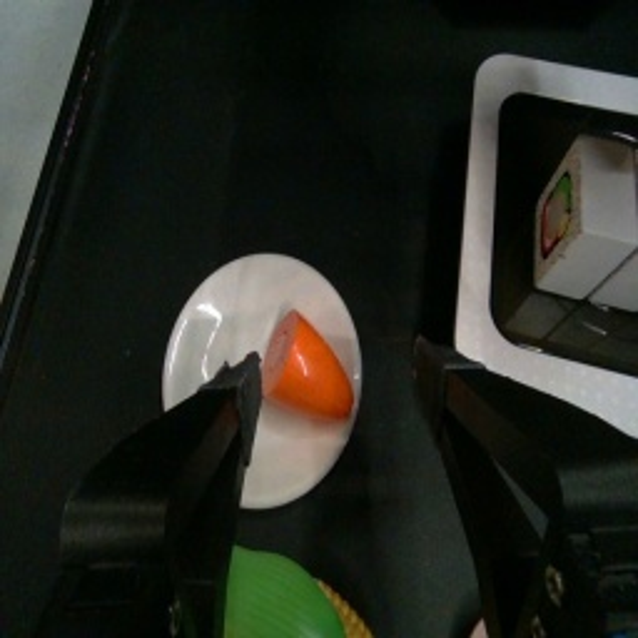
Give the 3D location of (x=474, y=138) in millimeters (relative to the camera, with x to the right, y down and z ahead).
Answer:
(81, -71, 206)

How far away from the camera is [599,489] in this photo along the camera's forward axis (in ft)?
0.232

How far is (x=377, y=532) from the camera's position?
179mm

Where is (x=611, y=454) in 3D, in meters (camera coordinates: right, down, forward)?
(0.055, 0.020, 0.073)

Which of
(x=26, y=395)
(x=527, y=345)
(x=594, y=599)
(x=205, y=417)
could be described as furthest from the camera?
(x=26, y=395)

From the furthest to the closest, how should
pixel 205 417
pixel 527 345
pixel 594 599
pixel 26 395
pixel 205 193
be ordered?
1. pixel 205 193
2. pixel 26 395
3. pixel 527 345
4. pixel 205 417
5. pixel 594 599

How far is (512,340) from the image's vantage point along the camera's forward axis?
0.573ft

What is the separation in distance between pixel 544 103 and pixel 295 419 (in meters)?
0.184

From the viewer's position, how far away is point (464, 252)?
187 mm

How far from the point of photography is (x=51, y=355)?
206 mm

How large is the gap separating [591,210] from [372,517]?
0.435 feet

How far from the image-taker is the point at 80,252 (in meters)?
0.225

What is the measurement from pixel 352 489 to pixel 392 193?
131mm

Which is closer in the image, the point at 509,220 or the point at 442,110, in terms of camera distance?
the point at 509,220

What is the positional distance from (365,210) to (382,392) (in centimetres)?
8.3

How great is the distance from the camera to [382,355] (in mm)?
205

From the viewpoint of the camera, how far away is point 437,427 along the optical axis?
12.8 centimetres

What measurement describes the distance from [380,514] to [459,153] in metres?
0.168

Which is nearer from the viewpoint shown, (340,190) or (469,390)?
(469,390)

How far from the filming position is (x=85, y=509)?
0.070 metres

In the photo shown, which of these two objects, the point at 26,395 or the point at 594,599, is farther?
the point at 26,395

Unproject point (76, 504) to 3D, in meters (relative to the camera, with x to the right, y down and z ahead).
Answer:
(-0.045, 0.026, 0.071)

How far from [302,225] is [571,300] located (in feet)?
0.460
